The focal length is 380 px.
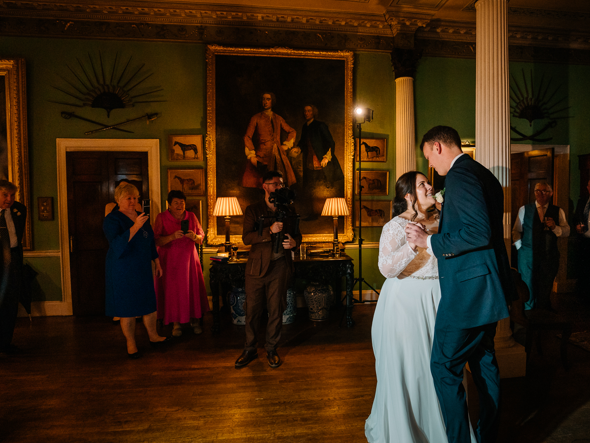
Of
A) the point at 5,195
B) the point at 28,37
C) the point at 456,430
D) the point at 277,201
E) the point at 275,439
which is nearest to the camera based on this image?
the point at 456,430

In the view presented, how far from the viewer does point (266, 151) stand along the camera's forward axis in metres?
5.58

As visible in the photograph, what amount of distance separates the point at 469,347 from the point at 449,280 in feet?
1.20

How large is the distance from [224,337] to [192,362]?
0.76 m

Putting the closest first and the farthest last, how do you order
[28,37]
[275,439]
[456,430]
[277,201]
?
[456,430] → [275,439] → [277,201] → [28,37]

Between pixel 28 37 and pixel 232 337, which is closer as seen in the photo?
pixel 232 337

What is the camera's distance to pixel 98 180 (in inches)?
220

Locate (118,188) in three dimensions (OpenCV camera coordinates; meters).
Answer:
(-1.66, -0.32, 3.75)

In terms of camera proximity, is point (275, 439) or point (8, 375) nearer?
point (275, 439)

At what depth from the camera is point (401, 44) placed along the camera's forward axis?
5435mm

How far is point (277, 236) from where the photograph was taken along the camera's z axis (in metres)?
3.39

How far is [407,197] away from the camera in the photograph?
215cm

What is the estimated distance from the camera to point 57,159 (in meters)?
5.55

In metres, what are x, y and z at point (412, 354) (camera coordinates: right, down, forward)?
(0.65, 0.74, 2.04)

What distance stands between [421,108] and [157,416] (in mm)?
5240

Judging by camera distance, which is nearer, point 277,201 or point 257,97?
point 277,201

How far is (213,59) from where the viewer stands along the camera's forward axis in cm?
551

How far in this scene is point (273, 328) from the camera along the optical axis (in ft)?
11.9

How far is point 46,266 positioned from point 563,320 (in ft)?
20.8

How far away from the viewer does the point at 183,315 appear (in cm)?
455

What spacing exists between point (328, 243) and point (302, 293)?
2.75 feet

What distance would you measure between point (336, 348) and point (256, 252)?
4.63 ft

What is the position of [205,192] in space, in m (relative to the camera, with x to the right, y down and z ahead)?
(-1.29, -0.42, 5.64)
